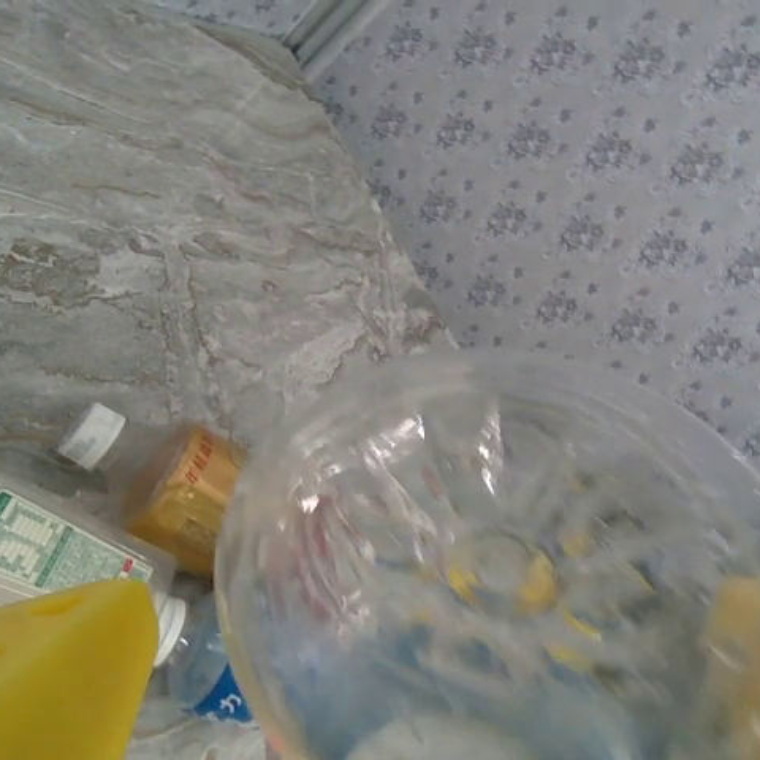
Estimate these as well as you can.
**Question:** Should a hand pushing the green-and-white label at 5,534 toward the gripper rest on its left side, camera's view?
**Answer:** yes

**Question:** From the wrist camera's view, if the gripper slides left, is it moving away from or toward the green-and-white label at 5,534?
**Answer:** toward

